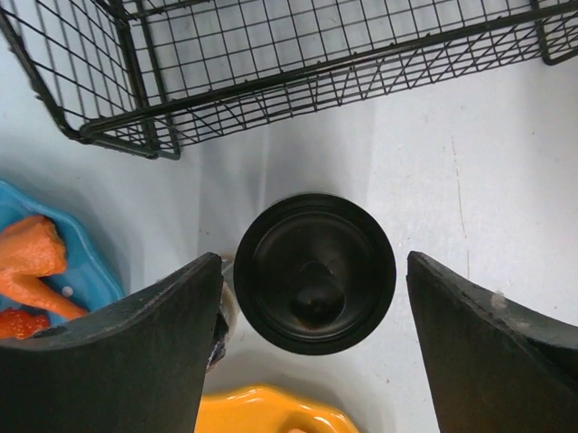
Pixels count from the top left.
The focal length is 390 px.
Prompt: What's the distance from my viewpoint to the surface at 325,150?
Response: 249 mm, roughly.

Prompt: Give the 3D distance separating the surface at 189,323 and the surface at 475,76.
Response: I'd say 231 mm.

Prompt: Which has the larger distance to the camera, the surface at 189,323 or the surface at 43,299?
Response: The surface at 43,299 is the farther one.

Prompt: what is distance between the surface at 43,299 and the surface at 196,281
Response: Close to 173 mm.

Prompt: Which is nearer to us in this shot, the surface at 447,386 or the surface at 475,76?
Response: The surface at 447,386, by the look of it.

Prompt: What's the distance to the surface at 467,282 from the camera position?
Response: About 108 mm.

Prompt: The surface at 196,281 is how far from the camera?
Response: Maybe 120 mm.

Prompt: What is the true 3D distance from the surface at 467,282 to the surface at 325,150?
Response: Close to 157 mm.

